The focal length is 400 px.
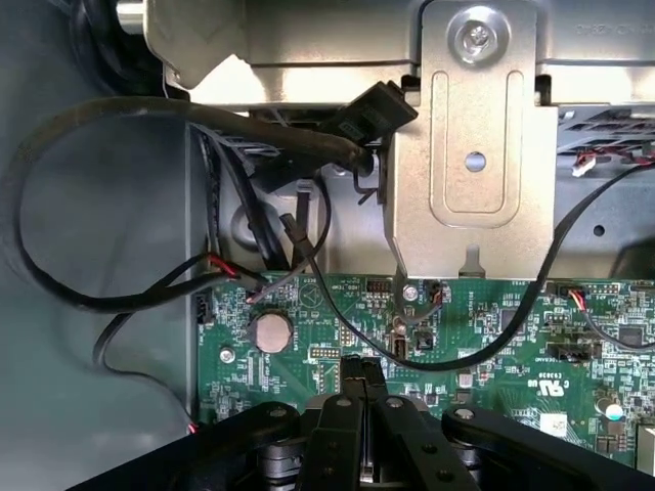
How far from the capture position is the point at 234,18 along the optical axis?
11.0cm

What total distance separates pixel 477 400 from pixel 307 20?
189 mm

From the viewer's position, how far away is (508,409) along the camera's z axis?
0.675ft

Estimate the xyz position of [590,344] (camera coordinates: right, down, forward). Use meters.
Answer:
(0.133, 0.048, 0.201)

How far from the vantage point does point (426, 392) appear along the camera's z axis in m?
0.21

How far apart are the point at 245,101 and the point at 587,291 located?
0.609ft

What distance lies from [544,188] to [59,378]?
0.15 meters

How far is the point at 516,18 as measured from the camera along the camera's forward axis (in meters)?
0.12

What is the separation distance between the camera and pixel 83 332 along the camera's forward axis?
123 mm

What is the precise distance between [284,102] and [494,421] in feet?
0.36

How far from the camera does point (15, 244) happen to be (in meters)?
0.09

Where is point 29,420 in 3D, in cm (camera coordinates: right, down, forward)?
(-7.7, 4.4, 10.3)

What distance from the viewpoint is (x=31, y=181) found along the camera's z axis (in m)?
0.11

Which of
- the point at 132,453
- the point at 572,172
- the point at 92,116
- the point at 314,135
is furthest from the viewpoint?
the point at 572,172

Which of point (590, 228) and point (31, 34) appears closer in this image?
point (31, 34)

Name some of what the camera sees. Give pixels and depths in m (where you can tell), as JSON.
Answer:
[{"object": "round coin battery", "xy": [271, 329], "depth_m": 0.206}, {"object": "looping black cable", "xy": [206, 115]}]

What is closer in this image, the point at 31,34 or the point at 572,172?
the point at 31,34

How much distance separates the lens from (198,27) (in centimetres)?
8.4
